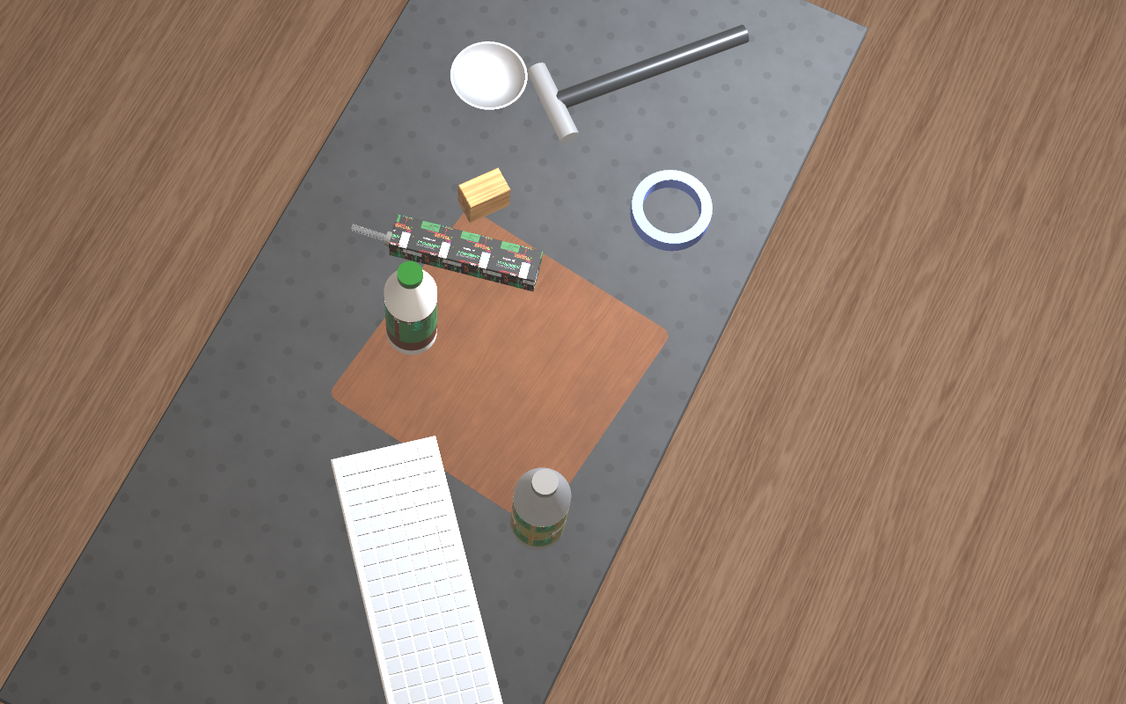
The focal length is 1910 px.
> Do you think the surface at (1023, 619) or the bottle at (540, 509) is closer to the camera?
the bottle at (540, 509)
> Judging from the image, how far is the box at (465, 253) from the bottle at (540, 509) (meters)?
0.39 metres
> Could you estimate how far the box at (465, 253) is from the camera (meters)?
2.39 metres
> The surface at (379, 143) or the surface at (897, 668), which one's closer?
the surface at (379, 143)
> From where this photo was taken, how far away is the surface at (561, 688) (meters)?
3.06 metres
